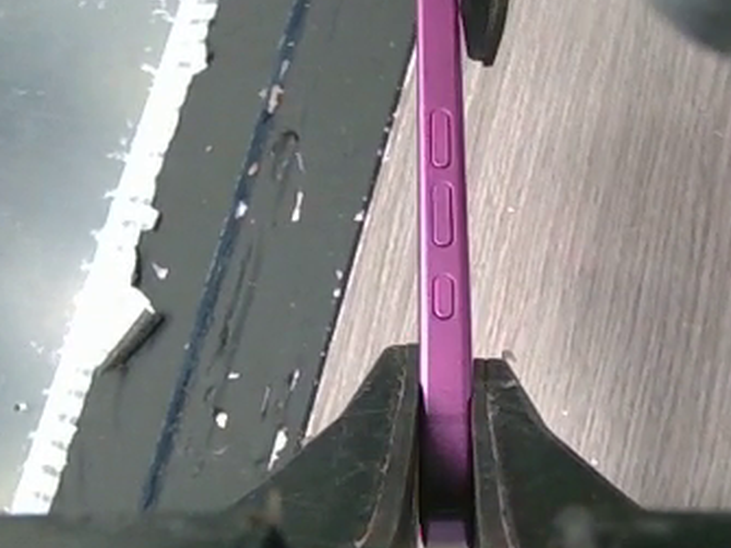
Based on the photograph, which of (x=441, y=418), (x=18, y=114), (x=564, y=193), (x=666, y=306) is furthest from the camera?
(x=18, y=114)

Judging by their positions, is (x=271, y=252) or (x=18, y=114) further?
(x=18, y=114)

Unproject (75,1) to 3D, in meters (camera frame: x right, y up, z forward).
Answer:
(-0.144, 0.137, 0.445)

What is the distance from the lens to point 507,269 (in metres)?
0.297

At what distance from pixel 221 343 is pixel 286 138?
0.290 ft

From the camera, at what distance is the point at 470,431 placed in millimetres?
117

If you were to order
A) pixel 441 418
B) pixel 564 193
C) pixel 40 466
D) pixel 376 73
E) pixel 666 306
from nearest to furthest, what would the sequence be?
pixel 441 418, pixel 666 306, pixel 564 193, pixel 376 73, pixel 40 466

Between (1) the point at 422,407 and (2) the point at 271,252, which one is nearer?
(1) the point at 422,407

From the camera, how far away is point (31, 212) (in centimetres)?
41.7

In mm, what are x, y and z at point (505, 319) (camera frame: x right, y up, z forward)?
(49, -16, 293)

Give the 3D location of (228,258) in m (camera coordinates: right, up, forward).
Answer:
(-0.055, 0.006, 0.357)

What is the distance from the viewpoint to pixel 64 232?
0.403 metres

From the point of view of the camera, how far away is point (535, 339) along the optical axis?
0.286 meters

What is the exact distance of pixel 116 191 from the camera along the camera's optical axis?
39.5 centimetres

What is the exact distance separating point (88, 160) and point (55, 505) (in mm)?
154

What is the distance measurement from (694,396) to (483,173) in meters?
0.111

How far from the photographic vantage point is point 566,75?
1.007 ft

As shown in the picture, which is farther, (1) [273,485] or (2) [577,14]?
(2) [577,14]

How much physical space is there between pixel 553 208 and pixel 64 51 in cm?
27.0

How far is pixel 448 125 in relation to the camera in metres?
0.138

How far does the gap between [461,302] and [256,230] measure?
0.238 m

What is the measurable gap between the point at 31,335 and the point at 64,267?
0.108 feet

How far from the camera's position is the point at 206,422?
1.117 feet
